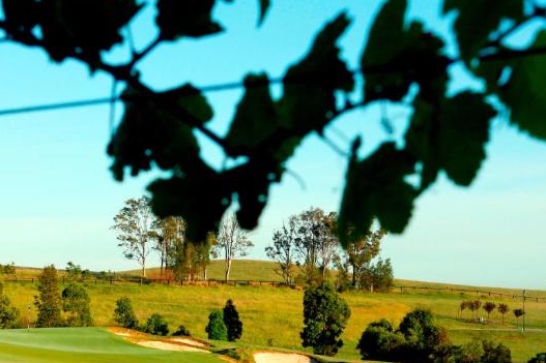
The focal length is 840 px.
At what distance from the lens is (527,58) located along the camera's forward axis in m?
1.24

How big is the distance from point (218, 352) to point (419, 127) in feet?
130

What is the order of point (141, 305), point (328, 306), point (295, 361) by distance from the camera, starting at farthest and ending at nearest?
point (141, 305) > point (328, 306) > point (295, 361)

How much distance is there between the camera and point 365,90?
138 centimetres

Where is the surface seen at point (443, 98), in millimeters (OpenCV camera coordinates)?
(260, -127, 1322)

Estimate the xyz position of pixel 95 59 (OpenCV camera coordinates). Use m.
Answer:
(-0.31, -0.22, 1.47)

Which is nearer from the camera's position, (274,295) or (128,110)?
(128,110)

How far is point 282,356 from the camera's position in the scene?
40529 millimetres

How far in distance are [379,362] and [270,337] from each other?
1982 cm

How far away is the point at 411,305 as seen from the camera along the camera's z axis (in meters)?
79.1

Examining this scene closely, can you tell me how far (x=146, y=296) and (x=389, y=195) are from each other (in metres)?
71.6

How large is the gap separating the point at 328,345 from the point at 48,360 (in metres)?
21.9

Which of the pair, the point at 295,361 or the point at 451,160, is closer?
the point at 451,160

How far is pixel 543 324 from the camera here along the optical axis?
3013 inches

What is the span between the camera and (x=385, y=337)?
150 feet

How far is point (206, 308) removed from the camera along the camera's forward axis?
67205 mm

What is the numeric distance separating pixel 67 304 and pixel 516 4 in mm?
55636

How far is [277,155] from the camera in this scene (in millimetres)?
1501

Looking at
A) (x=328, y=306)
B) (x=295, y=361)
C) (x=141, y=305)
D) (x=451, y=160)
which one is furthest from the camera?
(x=141, y=305)

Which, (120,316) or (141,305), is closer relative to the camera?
(120,316)

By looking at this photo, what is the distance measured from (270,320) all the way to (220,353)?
25.7 metres

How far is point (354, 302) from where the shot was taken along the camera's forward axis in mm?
76959

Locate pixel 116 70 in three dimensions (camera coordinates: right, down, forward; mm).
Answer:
(-283, -201, 1503)
